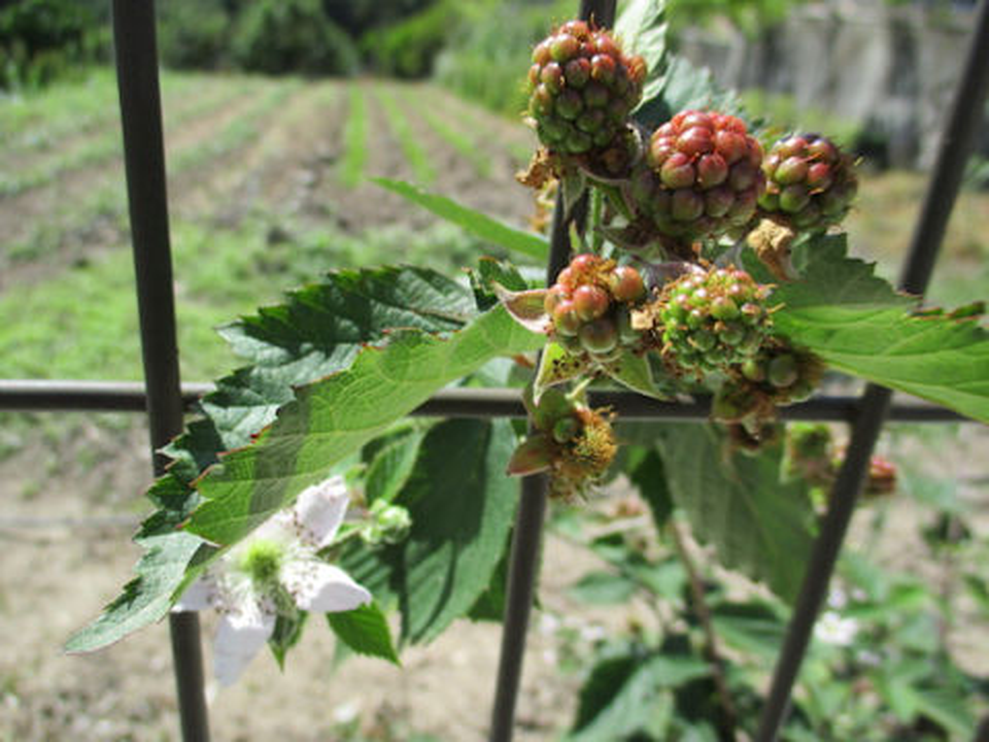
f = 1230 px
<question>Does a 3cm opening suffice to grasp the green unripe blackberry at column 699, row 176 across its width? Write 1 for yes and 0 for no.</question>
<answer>1</answer>
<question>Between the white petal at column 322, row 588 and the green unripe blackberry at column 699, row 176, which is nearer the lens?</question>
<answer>green unripe blackberry</answer>
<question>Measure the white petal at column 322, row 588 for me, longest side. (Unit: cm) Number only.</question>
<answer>1.3</answer>
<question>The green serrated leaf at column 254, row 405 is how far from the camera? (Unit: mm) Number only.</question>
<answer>161</answer>
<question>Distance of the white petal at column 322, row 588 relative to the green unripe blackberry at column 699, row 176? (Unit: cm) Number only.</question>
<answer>8.1</answer>
